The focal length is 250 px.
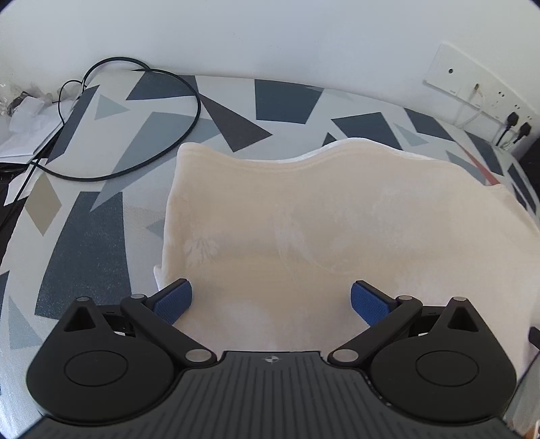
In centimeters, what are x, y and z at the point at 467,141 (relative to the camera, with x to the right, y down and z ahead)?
(40.2, -16.5, 37.7)

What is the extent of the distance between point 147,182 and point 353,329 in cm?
22.2

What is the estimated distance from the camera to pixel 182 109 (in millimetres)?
288

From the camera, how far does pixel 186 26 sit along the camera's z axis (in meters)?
0.272

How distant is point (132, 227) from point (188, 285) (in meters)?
0.101

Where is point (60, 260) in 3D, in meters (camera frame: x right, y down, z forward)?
(-0.192, 0.035, 0.166)

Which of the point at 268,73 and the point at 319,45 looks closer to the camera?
the point at 319,45

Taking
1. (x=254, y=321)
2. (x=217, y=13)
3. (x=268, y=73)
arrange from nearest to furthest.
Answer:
(x=254, y=321), (x=217, y=13), (x=268, y=73)

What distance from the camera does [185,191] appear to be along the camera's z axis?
19.3cm

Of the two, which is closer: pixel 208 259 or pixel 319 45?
pixel 208 259

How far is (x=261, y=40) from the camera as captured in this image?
0.303m

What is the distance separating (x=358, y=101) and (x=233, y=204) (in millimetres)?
299

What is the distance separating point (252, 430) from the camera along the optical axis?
3.7 centimetres

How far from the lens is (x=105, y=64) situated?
0.291 m

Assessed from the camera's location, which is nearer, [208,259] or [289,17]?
[208,259]

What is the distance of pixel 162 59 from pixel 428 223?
1.407 feet

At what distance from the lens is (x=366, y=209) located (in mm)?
203

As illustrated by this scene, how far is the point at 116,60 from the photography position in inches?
11.48

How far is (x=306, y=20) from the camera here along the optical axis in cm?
27.6

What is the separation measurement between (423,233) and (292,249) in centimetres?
12.4

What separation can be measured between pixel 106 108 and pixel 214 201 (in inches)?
9.85

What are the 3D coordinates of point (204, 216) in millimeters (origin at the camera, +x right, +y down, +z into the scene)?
(-51, -5, 186)

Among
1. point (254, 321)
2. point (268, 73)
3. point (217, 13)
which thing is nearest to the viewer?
point (254, 321)
